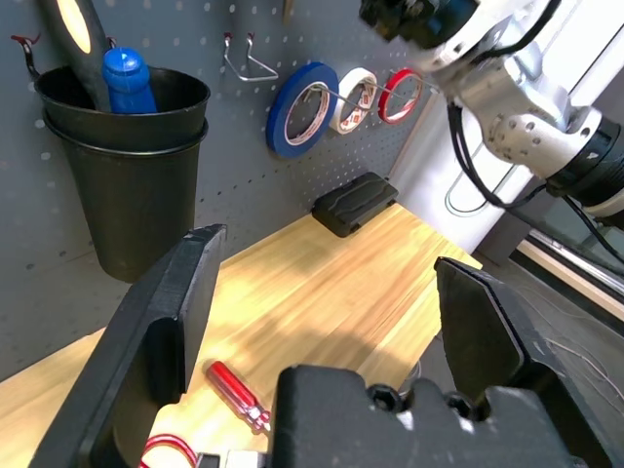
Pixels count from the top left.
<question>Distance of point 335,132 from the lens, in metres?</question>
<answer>0.560 metres</answer>
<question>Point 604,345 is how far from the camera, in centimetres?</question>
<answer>143.7 centimetres</answer>
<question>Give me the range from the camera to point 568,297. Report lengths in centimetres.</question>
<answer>160.8 centimetres</answer>
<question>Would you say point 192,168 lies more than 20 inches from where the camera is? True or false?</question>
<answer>false</answer>
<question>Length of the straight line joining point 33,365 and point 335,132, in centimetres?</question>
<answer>44.9 centimetres</answer>
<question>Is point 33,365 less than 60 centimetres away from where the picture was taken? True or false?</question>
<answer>true</answer>
